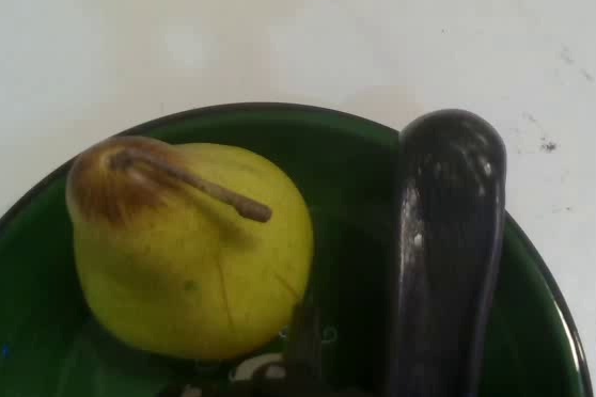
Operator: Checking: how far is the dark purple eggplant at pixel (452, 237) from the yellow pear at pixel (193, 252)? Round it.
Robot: Close to 8 centimetres.
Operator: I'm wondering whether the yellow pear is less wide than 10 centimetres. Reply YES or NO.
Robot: YES
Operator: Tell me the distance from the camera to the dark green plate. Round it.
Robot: Its depth is about 25 centimetres.
